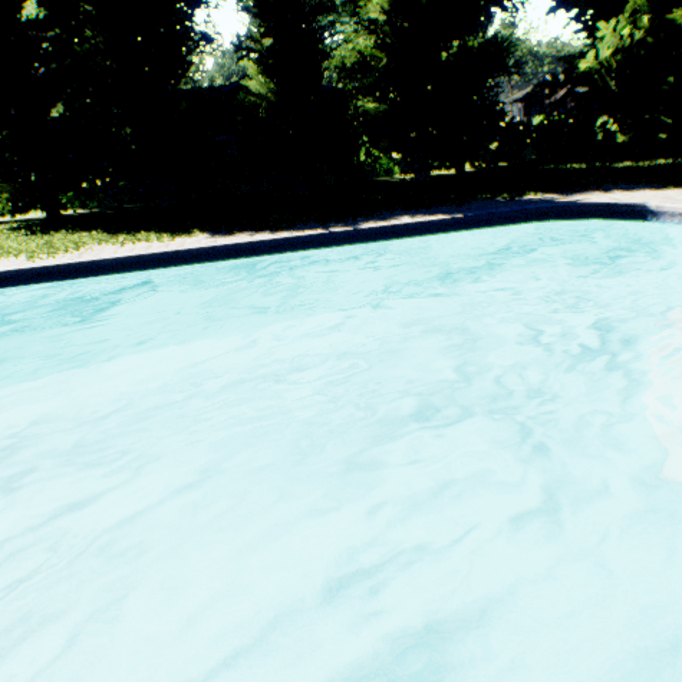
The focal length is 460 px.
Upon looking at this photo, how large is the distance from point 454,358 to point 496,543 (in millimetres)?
4377

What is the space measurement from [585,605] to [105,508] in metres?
5.87

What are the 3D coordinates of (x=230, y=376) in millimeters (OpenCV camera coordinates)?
(-2368, 737, 9602)

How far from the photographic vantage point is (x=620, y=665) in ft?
13.9

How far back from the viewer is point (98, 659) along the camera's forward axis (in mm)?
4556

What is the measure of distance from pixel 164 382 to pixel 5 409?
340cm

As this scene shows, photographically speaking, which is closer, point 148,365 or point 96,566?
point 96,566

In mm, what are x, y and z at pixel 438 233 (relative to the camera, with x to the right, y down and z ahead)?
(2302, -2622, 11129)

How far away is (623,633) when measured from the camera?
446cm

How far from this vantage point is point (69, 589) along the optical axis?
5.29m

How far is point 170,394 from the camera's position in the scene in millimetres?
9203

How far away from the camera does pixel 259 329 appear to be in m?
11.0

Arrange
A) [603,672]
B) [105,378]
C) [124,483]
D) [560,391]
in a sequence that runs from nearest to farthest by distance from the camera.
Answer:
[603,672]
[124,483]
[560,391]
[105,378]

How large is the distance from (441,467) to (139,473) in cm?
452

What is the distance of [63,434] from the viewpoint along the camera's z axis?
8258 millimetres

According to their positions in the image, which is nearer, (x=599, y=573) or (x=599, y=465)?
(x=599, y=573)

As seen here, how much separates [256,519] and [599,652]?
3728 mm

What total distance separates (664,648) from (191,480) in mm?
5556

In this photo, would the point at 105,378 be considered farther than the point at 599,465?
Yes

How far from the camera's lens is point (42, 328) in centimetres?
974

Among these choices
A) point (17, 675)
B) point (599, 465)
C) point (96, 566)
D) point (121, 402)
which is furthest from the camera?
point (121, 402)

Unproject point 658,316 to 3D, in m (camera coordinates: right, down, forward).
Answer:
(6.47, -0.54, 9.99)

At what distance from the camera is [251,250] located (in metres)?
10.2
